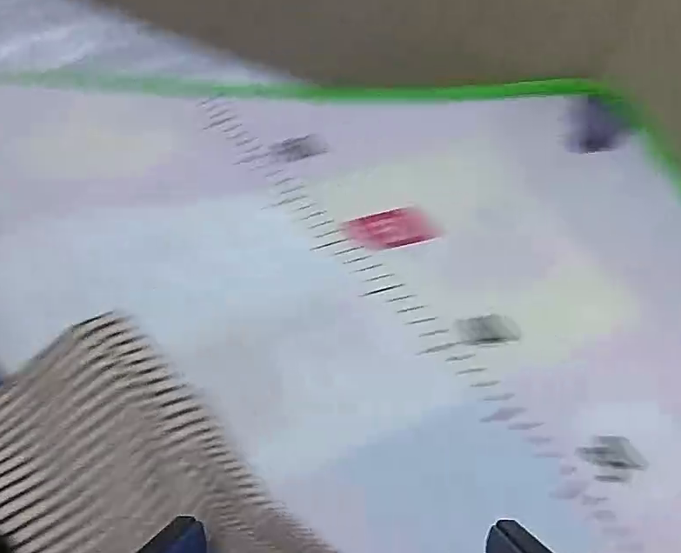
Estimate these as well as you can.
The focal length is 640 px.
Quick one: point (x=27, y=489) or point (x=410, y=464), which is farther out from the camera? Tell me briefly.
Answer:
Of the two, point (x=410, y=464) and point (x=27, y=489), the farther is point (x=410, y=464).
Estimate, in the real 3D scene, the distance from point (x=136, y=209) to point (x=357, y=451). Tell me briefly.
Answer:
The estimated distance from point (x=357, y=451) to point (x=136, y=209) is 0.196m.
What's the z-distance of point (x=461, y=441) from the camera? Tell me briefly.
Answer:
The estimated depth of point (x=461, y=441) from the camera is 0.286m.
